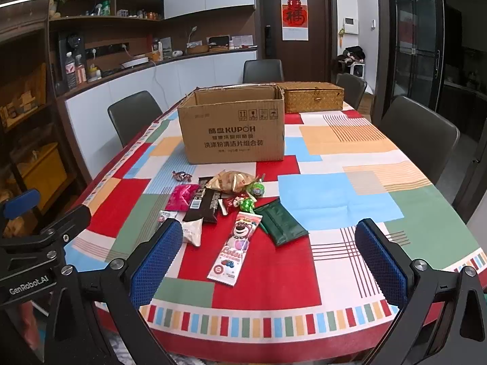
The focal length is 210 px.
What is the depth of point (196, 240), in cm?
28.4
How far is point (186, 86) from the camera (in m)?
2.159
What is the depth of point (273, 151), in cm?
48.0
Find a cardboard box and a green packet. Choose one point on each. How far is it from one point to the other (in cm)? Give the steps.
Cardboard box: at (229, 123), depth ≈ 43.9 cm
Green packet: at (283, 229), depth ≈ 30.8 cm
Offset across the image ≈ 21.2 cm
Depth offset = 43.9 - 30.8 = 13.1 cm
Distance = √(offset across the image² + depth offset²) = √(21.2² + 13.1²) = 24.9 cm
